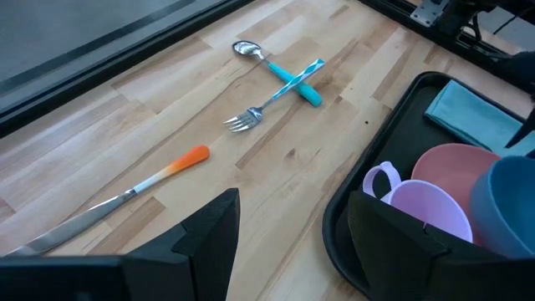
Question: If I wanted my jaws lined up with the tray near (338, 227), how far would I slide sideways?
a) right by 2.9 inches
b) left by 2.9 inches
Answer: a

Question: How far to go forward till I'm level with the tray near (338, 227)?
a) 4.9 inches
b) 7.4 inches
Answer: b

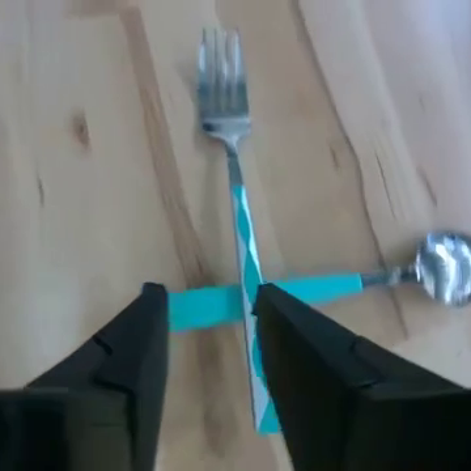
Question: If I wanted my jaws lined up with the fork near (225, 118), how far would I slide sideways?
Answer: right by 0.5 inches

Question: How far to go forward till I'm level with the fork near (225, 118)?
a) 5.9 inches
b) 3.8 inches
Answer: a

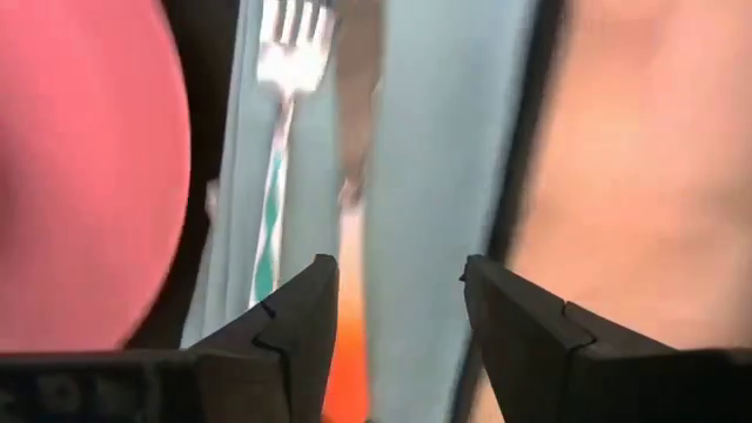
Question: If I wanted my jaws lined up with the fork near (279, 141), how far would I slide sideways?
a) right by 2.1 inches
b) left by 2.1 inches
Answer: b

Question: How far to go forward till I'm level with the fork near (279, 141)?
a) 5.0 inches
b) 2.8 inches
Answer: b

